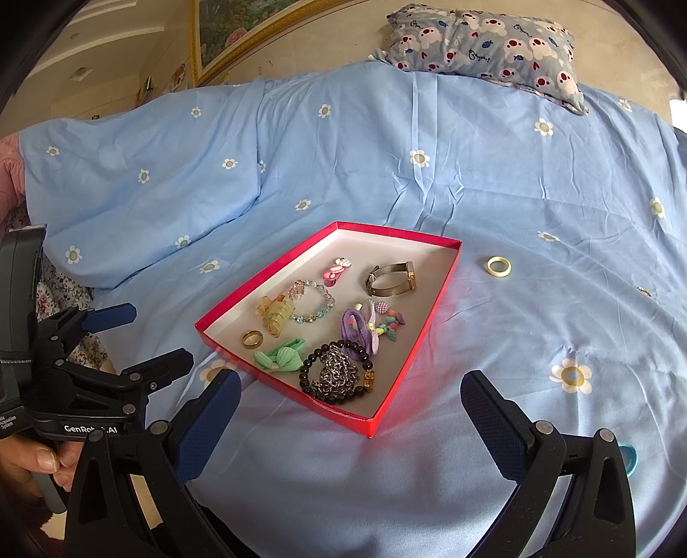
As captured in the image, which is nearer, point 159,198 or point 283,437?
point 283,437

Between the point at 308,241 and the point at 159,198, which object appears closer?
the point at 308,241

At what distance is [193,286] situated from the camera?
0.418m

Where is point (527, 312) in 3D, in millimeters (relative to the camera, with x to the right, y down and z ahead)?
(193, 19, 238)

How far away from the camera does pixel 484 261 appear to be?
13.37 inches

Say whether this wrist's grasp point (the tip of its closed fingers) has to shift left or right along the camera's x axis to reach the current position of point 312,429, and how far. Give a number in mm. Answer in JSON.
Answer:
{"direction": "left", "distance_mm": 27}

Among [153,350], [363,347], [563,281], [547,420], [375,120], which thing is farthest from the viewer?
[375,120]

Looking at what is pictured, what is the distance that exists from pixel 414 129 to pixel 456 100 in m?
0.137

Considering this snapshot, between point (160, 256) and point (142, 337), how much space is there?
0.344 m

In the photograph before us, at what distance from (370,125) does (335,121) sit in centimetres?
11.7

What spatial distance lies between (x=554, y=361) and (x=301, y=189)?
71.4cm

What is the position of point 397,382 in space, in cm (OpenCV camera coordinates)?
(3.4, 6.1, 17.5)

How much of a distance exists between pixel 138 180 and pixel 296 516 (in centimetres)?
85.5

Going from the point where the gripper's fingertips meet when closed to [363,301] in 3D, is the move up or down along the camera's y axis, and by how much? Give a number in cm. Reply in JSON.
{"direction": "up", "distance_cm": 2.9}

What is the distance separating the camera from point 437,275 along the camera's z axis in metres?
0.316

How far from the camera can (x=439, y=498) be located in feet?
0.359

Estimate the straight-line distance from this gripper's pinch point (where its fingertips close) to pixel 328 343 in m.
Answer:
0.118

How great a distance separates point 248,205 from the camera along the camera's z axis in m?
0.772

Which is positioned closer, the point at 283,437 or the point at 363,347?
the point at 283,437

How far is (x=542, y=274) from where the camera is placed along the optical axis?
0.922 ft

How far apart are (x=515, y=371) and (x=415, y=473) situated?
0.388 ft

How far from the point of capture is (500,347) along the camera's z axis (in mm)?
207

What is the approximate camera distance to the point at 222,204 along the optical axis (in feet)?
2.300

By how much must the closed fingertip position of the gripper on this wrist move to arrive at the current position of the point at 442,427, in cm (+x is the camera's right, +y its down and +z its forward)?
(6.1, 5.2, 2.4)

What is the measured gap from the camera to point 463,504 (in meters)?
0.101

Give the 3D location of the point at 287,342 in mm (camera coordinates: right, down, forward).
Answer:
(-58, 45, 242)

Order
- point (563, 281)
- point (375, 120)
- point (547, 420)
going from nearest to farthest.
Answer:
point (547, 420)
point (563, 281)
point (375, 120)
